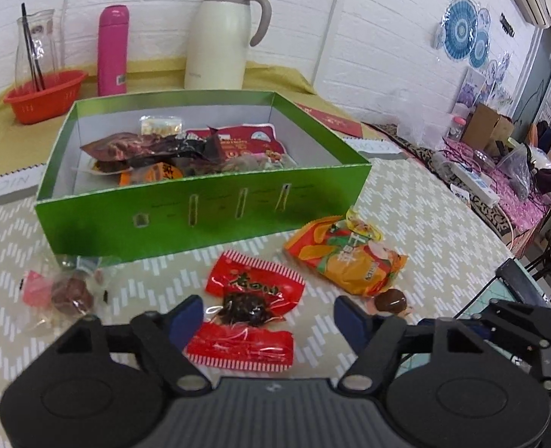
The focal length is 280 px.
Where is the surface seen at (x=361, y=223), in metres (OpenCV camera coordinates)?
(0.084, -0.001, 0.267)

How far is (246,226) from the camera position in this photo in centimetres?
22.9

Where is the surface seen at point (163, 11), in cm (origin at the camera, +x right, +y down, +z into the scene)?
(-24.2, -46.3, 44.9)

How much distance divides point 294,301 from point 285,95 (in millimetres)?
575

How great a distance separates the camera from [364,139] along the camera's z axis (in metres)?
0.501

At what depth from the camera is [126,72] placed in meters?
0.495

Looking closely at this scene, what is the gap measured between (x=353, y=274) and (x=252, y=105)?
278 mm

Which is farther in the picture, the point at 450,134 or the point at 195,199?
the point at 450,134

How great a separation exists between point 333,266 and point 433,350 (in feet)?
0.493

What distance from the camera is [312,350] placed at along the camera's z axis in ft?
0.574

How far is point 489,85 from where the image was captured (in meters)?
1.112

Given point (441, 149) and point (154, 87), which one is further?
point (441, 149)

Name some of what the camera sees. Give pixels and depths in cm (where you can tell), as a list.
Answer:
- glass carafe (37,47)
- larger red date packet (253,289): 19.0 cm
- smaller red packet (240,349): 15.7 cm

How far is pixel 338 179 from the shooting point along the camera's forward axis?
24.0 cm

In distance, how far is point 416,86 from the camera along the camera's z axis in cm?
92.2

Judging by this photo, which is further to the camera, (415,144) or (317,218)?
(415,144)

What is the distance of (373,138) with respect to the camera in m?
0.523

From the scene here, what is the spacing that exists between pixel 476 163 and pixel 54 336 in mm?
1312
